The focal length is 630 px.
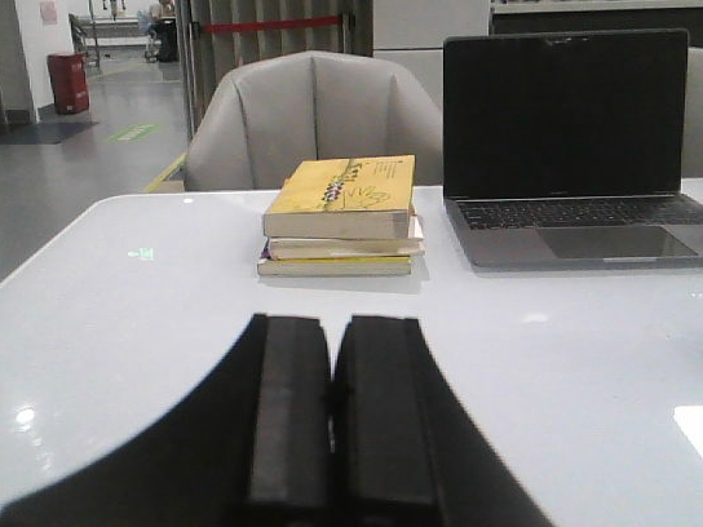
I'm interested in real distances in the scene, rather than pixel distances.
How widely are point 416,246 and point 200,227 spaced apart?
29.4 cm

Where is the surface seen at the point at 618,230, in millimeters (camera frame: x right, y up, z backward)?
(292, 37, -704)

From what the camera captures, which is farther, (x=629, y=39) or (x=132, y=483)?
(x=629, y=39)

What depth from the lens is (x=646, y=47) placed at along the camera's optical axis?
0.779 meters

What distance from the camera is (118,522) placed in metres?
0.062

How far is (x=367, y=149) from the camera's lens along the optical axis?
3.865 ft

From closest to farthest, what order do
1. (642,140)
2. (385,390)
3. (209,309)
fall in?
(385,390), (209,309), (642,140)

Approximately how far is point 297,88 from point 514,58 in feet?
1.596

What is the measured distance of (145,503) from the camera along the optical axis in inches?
2.60

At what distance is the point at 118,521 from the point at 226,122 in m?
1.091

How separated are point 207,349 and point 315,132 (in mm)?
741

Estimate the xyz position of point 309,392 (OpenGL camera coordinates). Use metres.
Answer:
(-0.006, -0.019, -0.095)

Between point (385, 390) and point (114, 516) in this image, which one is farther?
point (385, 390)

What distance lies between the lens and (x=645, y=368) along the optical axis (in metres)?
0.475

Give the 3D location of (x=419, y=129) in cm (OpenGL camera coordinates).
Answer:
(12.2, 24.0, -112.6)

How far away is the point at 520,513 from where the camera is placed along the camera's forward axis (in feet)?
0.236

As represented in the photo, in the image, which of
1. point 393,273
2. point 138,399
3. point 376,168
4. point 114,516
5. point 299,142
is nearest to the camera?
point 114,516

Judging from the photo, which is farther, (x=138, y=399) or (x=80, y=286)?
(x=80, y=286)

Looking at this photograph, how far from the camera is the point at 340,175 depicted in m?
0.741

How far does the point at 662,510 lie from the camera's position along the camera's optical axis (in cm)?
35.2

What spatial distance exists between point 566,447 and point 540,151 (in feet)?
1.623

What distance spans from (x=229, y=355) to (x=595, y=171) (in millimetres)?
799

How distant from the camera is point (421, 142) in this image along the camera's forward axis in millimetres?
1122
